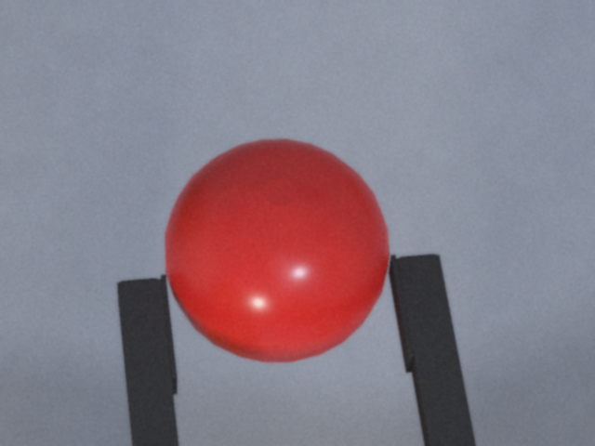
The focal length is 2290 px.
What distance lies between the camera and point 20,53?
159.1 cm

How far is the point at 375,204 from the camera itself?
2.306 ft

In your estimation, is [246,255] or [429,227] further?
[429,227]

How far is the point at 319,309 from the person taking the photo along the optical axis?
685mm

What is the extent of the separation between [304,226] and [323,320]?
0.097 feet

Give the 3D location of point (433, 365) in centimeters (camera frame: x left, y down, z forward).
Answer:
(-4.1, 4.3, 69.1)

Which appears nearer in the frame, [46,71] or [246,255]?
[246,255]

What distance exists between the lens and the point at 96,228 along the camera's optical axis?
1.569 m

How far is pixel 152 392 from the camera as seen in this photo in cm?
68.3

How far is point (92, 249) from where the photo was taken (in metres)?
1.566

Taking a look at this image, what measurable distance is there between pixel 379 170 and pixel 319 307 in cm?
89.5

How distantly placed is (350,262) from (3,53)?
94.0cm

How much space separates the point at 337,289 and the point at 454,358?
0.042 meters

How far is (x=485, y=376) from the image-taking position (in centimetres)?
155.0

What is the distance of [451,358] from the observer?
0.693 m

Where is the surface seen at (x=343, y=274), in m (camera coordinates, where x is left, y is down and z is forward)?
(-0.014, 0.015, 0.685)

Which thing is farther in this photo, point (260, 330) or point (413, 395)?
point (413, 395)

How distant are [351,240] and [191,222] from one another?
49mm

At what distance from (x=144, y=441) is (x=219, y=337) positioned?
0.044 meters

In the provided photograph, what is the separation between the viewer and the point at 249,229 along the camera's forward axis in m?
0.681

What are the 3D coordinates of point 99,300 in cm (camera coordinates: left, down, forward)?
(13.4, 5.3, 156.0)
